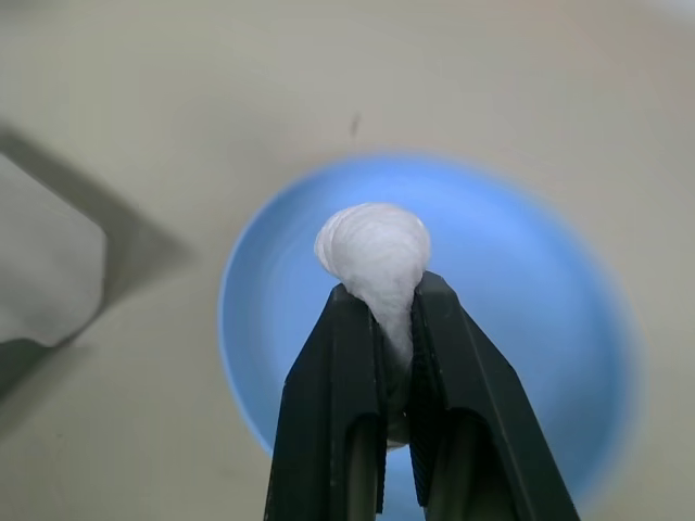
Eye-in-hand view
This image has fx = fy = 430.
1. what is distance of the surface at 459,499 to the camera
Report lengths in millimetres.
65 millimetres from the camera.
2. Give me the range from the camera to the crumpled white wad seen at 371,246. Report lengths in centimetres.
About 8 centimetres from the camera.
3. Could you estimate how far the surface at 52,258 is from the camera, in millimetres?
Estimated at 224 millimetres.
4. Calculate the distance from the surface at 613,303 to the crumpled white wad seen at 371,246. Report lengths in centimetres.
Best guess: 19 centimetres.
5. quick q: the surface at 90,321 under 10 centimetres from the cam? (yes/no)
No
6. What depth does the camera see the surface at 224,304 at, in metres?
About 0.19 metres from the camera.
